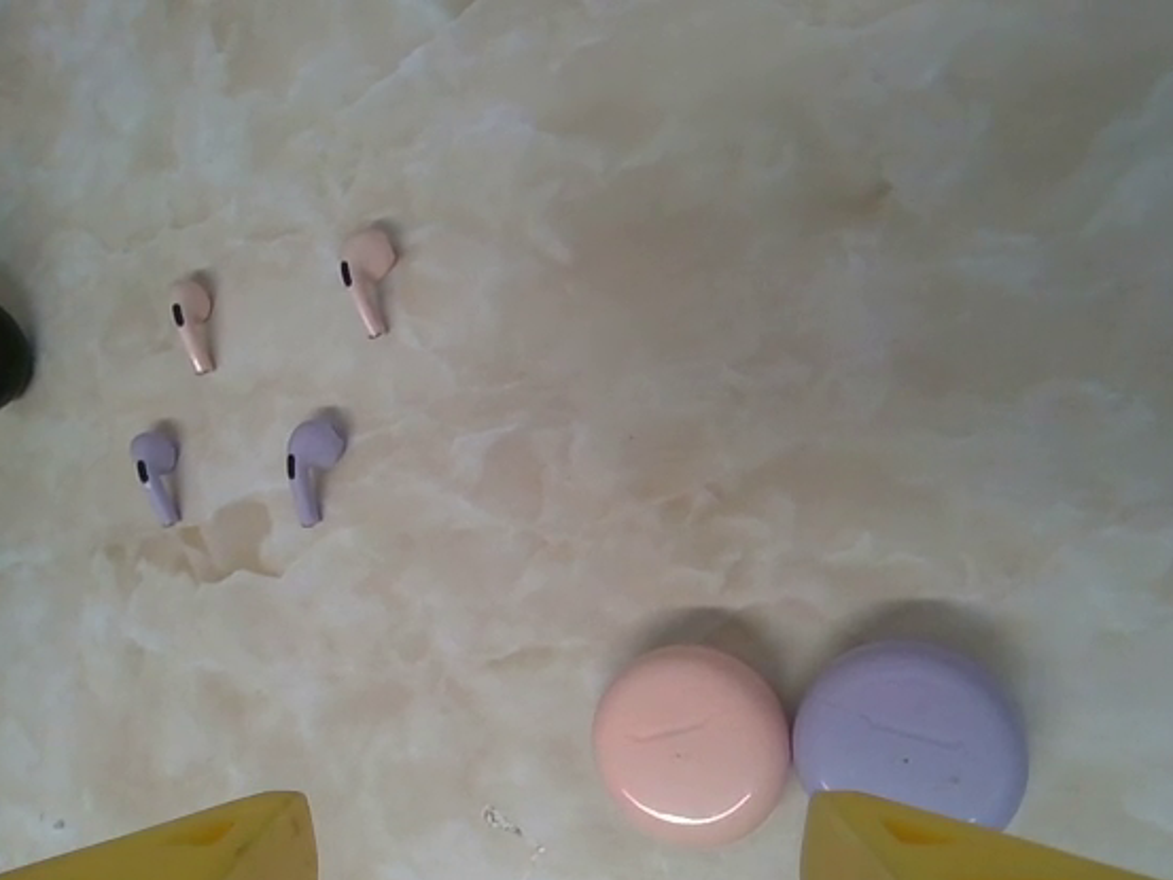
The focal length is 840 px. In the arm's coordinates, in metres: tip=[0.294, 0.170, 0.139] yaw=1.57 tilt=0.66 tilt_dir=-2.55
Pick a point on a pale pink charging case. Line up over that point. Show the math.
Pale pink charging case: pixel (692, 732)
Spot straight below the gripper: (744, 705)
Gap right in the picture ≈ -0.013 m
Gap up in the picture ≈ -0.007 m
Picture right, in the arm's axes = (cos(yaw), sin(yaw)) = (cos(1.57), sin(1.57)) = (0.001, 1.000)
Picture up, in the arm's axes = (-sin(yaw), cos(yaw)) = (-1.000, 0.001)
Move = gap right × picture right + gap up × picture up = -0.013 × (0.001, 1.000) + (-0.007) × (-1.000, 0.001) = (0.007, -0.013) m
Target = tip + move = (0.294, 0.170) + (0.007, -0.013) = (0.301, 0.157) m
Length of the move = √(0.007² + (-0.013)²) = 0.015 m
Already lined up (within 0.02 m)? 0.015 < 0.02, so yes
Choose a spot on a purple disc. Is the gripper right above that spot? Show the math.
Purple disc: pixel (904, 722)
Spot straight below the gripper: (744, 705)
Gap right in the picture ≈ 0.034 m
Gap up in the picture ≈ -0.002 m
Picture right, in the arm's axes = (cos(yaw), sin(yaw)) = (cos(1.57), sin(1.57)) = (0.001, 1.000)
Picture up, in the arm's axes = (-sin(yaw), cos(yaw)) = (-1.000, 0.001)
Move = gap right × picture right + gap up × picture up = 0.034 × (0.001, 1.000) + (-0.002) × (-1.000, 0.001) = (0.002, 0.034) m
Target = tip + move = (0.294, 0.170) + (0.002, 0.034) = (0.296, 0.204) m
Length of the move = √(0.002² + 0.034²) = 0.034 m
Lined up (within 0.02 m)? 0.034 ≥ 0.02, so no
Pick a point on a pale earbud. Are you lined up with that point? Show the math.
Pale earbud: pixel (368, 255)
Spot straight below the gripper: (744, 705)
Gap right in the picture ≈ -0.113 m
Gap up in the picture ≈ 0.129 m
Picture right, in the arm's axes = (cos(yaw), sin(yaw)) = (cos(1.57), sin(1.57)) = (0.001, 1.000)
Picture up, in the arm's axes = (-sin(yaw), cos(yaw)) = (-1.000, 0.001)
Move = gap right × picture right + gap up × picture up = -0.113 × (0.001, 1.000) + 0.129 × (-1.000, 0.001) = (-0.129, -0.113) m
Target = tip + move = (0.294, 0.170) + (-0.129, -0.113) = (0.165, 0.057) m
Length of the move = √((-0.129)² + (-0.113)²) = 0.171 m
Lined up (within 0.02 m)? 0.171 ≥ 0.02, so no
